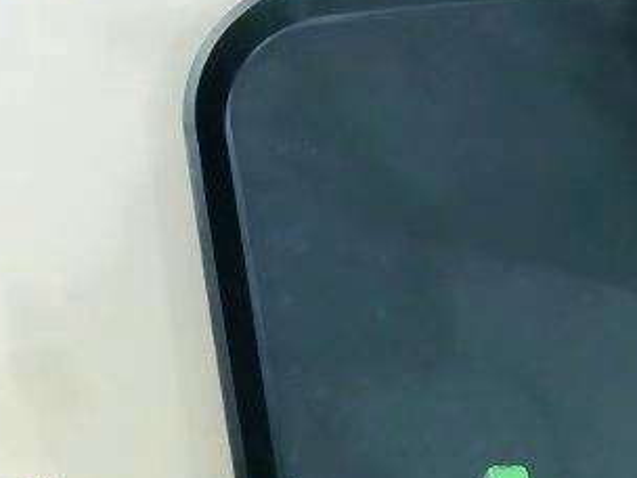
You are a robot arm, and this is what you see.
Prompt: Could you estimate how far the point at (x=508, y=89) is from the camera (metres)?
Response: 0.289

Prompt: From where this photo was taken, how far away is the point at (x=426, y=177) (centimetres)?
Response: 27.9

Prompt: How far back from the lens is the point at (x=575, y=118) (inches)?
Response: 11.3

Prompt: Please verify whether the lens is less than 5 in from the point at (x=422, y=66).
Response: no

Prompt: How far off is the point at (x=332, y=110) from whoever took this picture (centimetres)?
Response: 28.3

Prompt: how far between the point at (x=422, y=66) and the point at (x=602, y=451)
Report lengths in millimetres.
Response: 161

